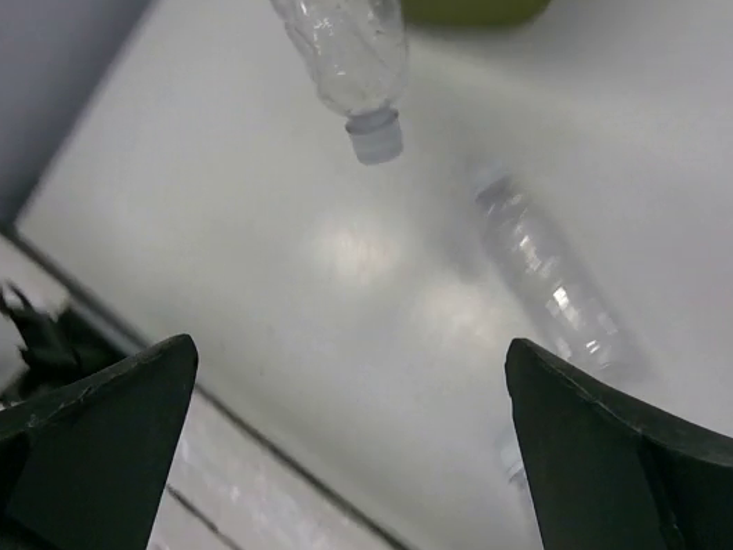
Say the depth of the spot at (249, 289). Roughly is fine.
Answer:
Depth: 574 mm.
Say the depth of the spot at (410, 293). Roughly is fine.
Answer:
Depth: 519 mm.
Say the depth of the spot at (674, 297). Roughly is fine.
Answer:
Depth: 447 mm.
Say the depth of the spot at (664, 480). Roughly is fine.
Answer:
Depth: 67 mm.
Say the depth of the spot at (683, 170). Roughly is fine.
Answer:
Depth: 467 mm.
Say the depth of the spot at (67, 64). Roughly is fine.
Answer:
Depth: 697 mm.
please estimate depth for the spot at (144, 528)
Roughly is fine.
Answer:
119 mm.
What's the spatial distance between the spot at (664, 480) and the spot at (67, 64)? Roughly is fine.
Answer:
About 816 mm.
